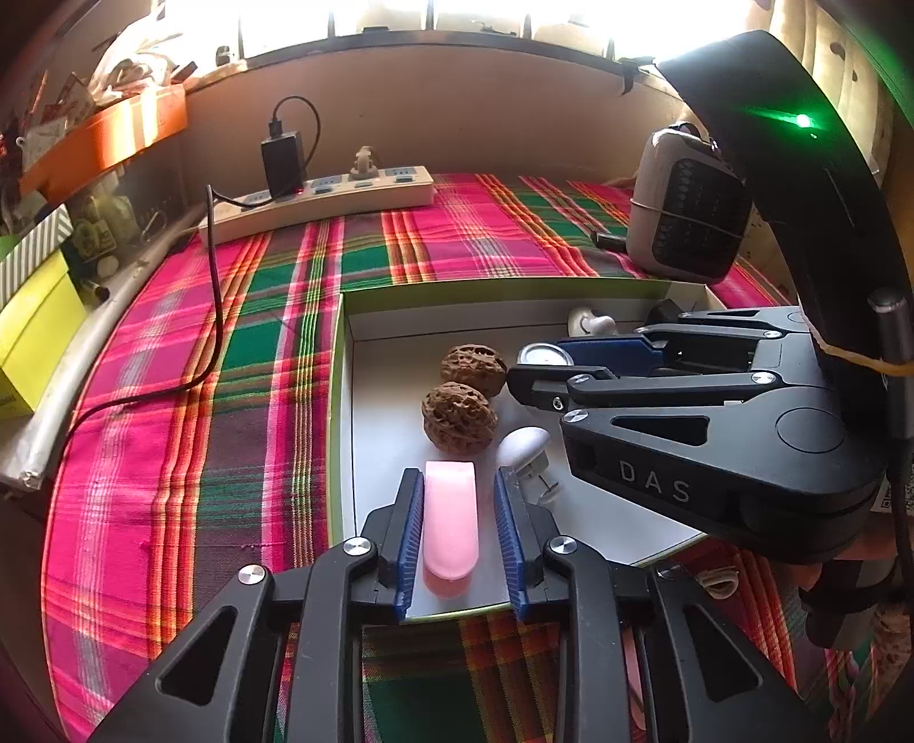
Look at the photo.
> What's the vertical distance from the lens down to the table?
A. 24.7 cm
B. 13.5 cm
B. 13.5 cm
